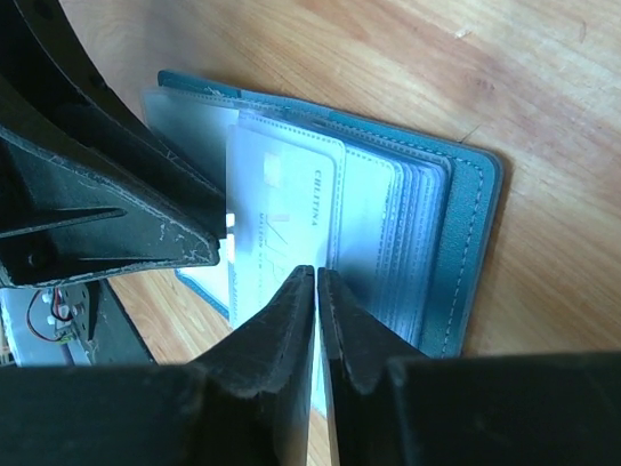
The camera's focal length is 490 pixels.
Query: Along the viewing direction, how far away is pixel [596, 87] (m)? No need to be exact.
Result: roughly 0.10 m
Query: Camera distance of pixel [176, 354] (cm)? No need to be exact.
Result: roughly 30 cm
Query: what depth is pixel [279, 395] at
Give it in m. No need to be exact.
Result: roughly 0.06 m
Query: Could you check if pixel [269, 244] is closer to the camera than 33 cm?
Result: yes
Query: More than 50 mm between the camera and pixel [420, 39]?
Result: yes
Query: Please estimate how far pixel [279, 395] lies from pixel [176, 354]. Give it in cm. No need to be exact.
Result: roughly 26 cm
